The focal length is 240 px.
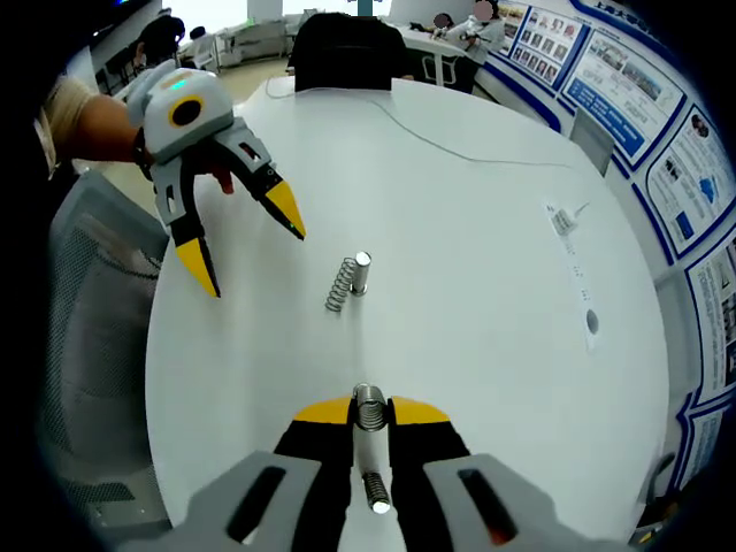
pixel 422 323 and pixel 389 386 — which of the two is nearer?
pixel 389 386

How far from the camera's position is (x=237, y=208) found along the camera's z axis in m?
0.25

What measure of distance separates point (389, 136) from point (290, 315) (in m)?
0.32

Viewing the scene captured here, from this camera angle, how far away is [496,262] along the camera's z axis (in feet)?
0.88

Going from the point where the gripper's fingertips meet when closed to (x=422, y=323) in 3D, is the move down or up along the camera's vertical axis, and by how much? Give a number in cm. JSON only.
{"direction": "up", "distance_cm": 2.6}

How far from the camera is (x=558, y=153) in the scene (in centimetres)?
47.6

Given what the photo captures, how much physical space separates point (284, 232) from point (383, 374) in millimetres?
175

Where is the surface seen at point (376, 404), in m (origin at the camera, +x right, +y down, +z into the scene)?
(0.002, 0.060, 0.114)

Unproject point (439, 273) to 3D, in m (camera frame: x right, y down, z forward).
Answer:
(0.071, -0.013, 0.250)

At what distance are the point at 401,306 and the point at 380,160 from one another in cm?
21.4

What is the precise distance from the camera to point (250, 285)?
0.711 feet

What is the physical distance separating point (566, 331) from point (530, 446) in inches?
6.15

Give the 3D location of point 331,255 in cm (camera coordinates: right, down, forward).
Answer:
(-4.1, -3.0, 24.1)

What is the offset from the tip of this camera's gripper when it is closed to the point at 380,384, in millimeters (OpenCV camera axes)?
(2, 24, 73)

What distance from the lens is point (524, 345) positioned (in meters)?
0.23

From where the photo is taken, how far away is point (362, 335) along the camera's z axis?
0.21 metres

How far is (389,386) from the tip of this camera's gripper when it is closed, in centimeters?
7.8

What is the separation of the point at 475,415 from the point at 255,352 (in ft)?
0.70

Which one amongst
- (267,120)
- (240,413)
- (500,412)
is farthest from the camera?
(267,120)

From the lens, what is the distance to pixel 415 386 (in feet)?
0.66

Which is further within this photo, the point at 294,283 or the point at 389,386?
the point at 294,283

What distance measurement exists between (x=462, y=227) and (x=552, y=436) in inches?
11.33

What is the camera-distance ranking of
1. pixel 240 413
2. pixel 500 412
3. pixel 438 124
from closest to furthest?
pixel 240 413
pixel 500 412
pixel 438 124

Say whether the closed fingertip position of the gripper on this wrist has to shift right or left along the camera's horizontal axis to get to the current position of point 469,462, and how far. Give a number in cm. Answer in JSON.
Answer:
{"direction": "right", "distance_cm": 2.3}

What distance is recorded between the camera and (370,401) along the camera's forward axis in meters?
0.12

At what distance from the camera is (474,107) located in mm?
472

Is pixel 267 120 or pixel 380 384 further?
pixel 267 120
